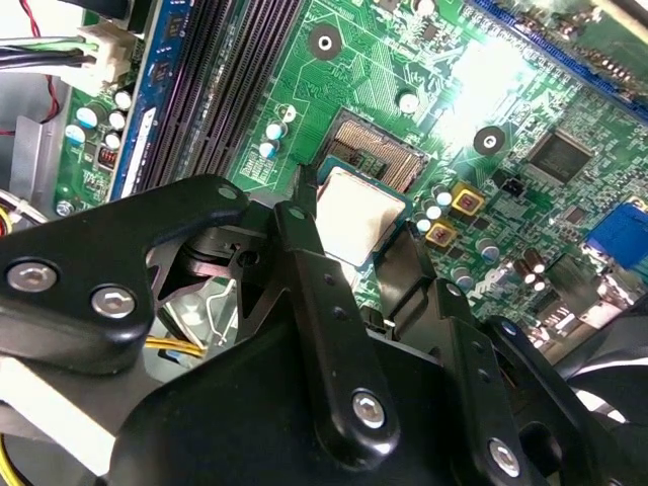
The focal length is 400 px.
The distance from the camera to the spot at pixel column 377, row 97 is 15 cm.
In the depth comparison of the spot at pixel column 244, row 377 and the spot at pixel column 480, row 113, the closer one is the spot at pixel column 244, row 377.
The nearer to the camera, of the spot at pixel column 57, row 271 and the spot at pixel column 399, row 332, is the spot at pixel column 57, row 271.
